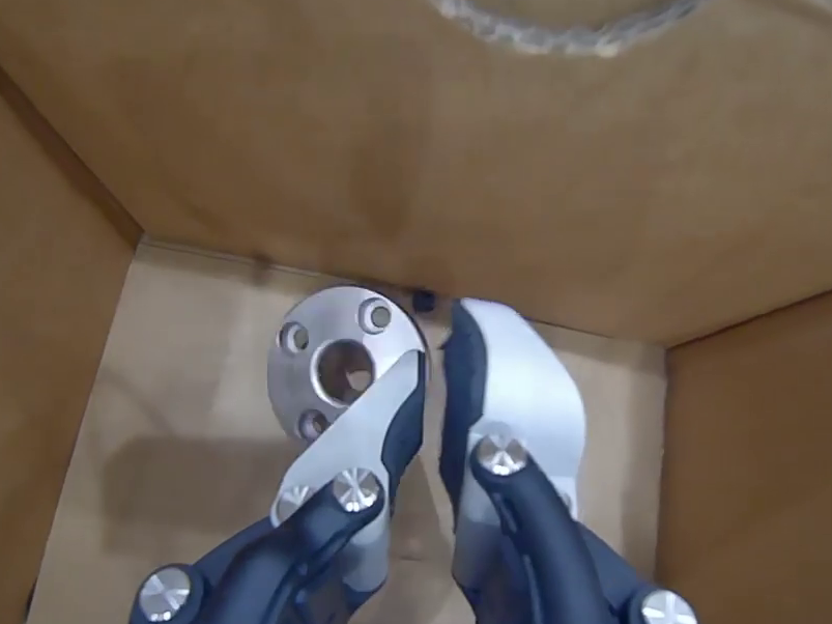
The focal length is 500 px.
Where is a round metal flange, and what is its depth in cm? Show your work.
Location: (338, 339)
Endpoints: (271, 399), (394, 301)
Size in pixels = √((394 − 271)² + (399 − 301)²) = 157 px
Actual size ≈ 5.0 cm
Depth = focal length × actual size / size in pixels = 500 × 5.0 / 157 = 15.9 cm
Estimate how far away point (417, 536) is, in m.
0.181
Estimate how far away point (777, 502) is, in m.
0.146
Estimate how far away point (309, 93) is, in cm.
10.0
